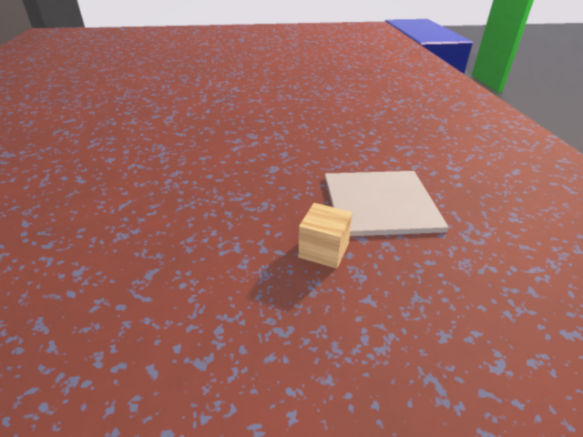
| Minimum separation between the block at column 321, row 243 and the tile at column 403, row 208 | 6 millimetres |
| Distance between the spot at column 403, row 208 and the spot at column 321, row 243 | 110 millimetres |
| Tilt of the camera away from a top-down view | 52° |
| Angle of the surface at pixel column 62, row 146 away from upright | 90° |
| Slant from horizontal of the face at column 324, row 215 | 0° |
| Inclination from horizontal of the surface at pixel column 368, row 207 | 0° |
